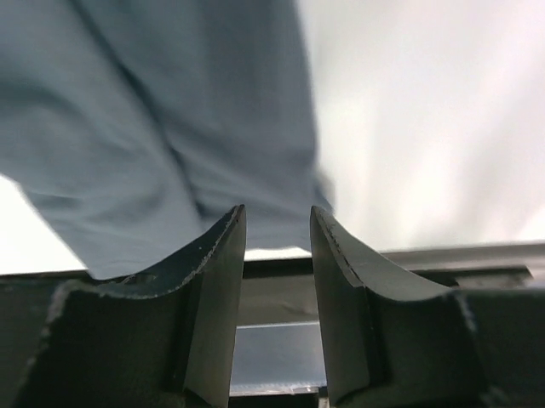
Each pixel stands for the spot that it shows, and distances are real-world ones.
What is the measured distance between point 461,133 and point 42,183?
28.5 centimetres

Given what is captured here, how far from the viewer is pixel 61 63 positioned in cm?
16.3

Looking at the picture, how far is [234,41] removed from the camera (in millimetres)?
159

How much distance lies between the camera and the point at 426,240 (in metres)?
0.30

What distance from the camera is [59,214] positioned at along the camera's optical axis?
0.793 ft

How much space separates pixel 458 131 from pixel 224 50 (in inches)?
6.56

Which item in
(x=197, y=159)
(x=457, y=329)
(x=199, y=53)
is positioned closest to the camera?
(x=457, y=329)

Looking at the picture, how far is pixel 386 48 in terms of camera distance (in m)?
0.18

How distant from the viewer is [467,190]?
260 millimetres

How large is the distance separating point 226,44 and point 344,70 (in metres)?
0.07

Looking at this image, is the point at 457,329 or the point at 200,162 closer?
the point at 457,329

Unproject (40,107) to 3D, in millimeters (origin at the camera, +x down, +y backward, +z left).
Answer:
(-51, -185, 128)

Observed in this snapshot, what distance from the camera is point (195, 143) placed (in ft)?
0.67

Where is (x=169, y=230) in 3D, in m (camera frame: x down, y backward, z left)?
(0.025, -0.256, 0.076)

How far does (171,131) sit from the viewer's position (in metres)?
0.20

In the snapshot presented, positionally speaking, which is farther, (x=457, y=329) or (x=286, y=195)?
(x=286, y=195)

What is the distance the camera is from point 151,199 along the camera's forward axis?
9.18 inches

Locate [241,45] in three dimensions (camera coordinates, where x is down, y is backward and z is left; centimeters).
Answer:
(-7.5, -16.0, 1.2)

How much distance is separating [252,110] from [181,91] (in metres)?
0.04

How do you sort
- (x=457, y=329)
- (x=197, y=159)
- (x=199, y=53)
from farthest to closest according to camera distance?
(x=197, y=159) → (x=199, y=53) → (x=457, y=329)

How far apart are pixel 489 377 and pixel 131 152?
0.21m

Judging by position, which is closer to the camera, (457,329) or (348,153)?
(457,329)

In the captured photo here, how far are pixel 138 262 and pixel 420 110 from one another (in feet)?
0.83
